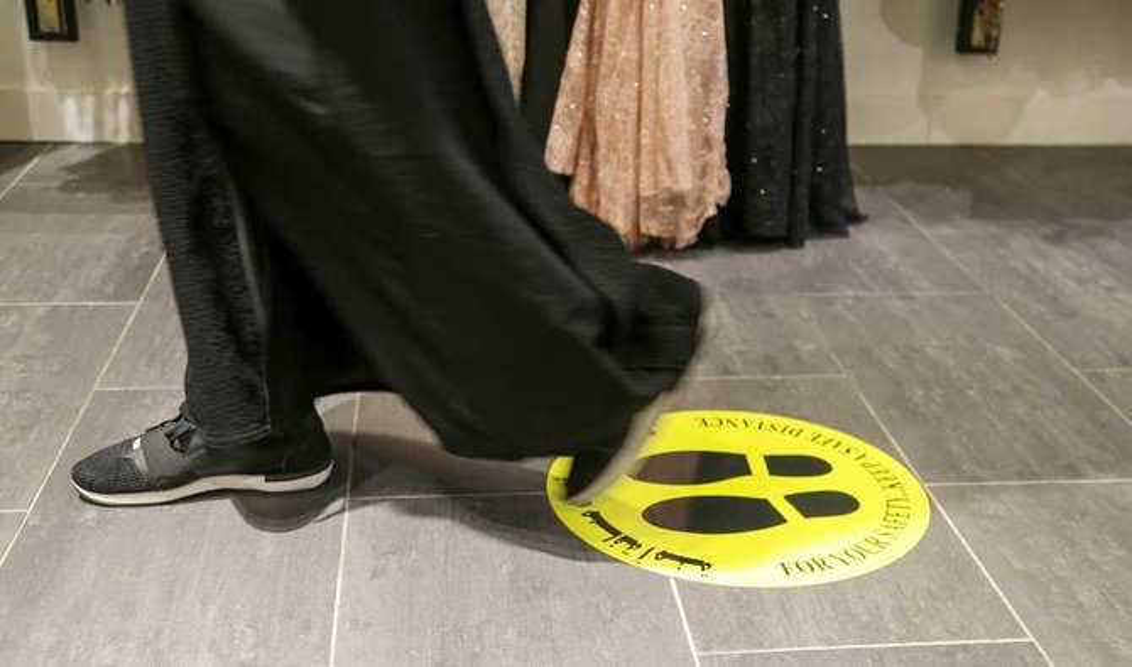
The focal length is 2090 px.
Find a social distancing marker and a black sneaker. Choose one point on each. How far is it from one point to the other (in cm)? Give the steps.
Social distancing marker: pixel (754, 502), depth ≈ 215.2 cm
Black sneaker: pixel (200, 465), depth ≈ 212.4 cm
Offset across the image ≈ 56.6 cm
Depth offset = 215.2 − 212.4 = 2.8 cm
Total distance = √(offset across the image² + depth offset²) = √(56.6² + 2.8²) = 56.7 cm
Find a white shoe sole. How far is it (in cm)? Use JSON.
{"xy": [210, 485], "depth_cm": 214.6}
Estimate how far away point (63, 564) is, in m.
2.028
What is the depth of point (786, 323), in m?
2.616
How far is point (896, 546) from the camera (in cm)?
208.5
